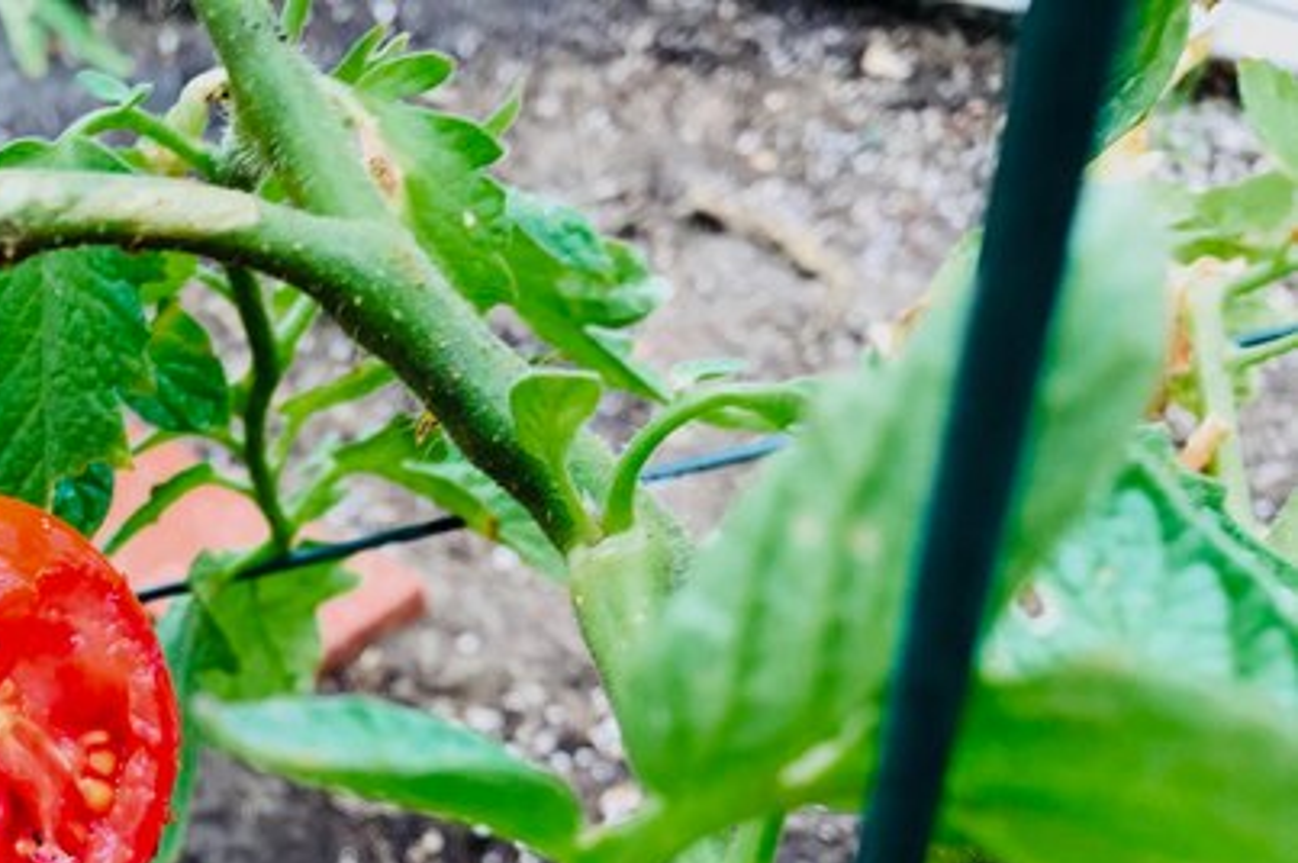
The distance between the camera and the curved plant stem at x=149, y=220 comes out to 34 centimeters.
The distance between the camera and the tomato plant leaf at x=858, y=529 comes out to 24 centimeters.
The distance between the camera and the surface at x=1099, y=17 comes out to 23 centimeters.
